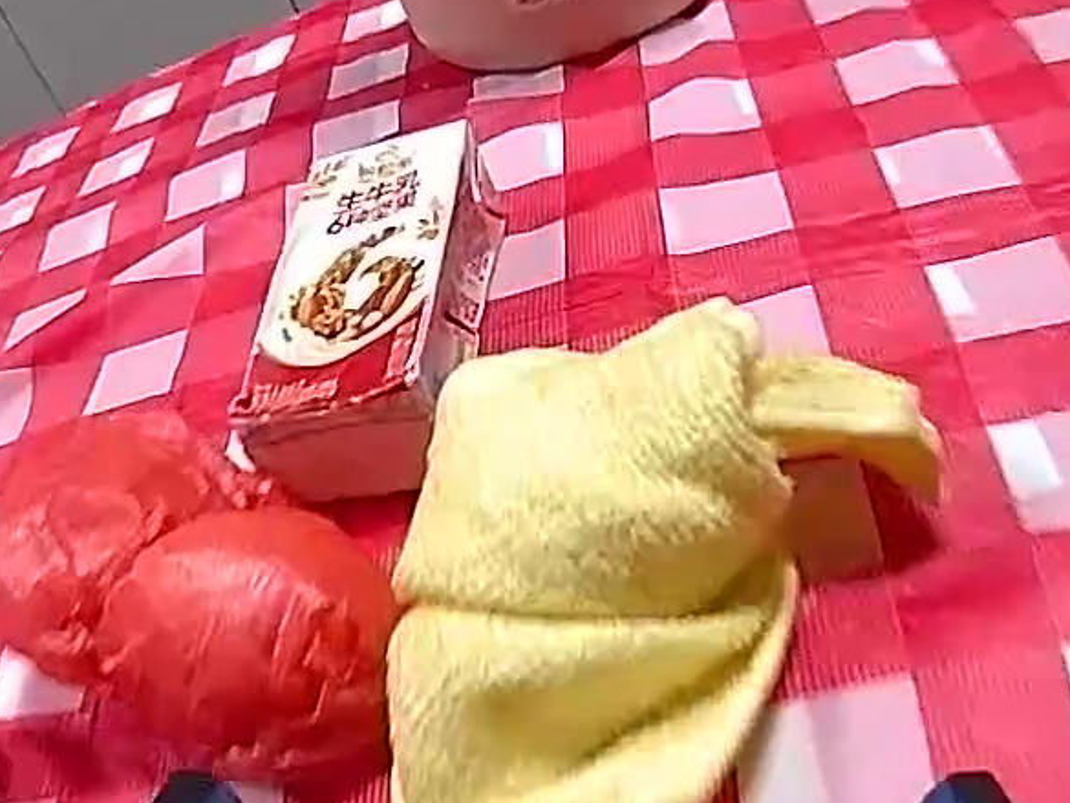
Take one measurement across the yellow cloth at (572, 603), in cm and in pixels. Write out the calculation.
True size ≈ 6.9 cm
Opposite edges: (409, 529), (774, 694)
Size in pixels = sqrt((774 - 409)^2 + (694 - 529)^2) = 401 px
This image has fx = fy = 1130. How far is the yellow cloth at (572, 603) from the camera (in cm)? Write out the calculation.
Depth = focal length * true size / size in pixels = 1130 * 6.9 / 401 = 19.4 cm
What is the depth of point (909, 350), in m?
0.249
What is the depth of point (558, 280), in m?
0.302
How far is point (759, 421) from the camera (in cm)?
19.7
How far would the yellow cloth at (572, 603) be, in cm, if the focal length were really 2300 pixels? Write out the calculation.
Depth = focal length * true size / size in pixels = 2300 * 6.9 / 401 = 39.6 cm
